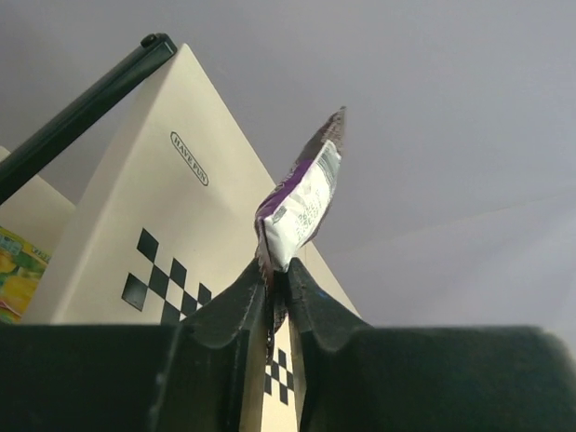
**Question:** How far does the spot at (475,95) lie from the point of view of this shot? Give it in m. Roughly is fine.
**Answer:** I'd estimate 0.51 m.

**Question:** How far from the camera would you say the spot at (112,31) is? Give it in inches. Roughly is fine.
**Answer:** Somewhere near 13 in.

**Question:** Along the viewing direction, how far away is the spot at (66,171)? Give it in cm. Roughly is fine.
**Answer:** Estimated at 37 cm.

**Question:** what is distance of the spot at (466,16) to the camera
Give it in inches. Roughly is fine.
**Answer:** 16 in or so.

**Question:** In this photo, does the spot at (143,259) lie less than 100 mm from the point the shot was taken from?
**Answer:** Nope.

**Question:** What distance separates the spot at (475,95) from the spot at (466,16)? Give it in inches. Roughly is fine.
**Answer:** 5 in

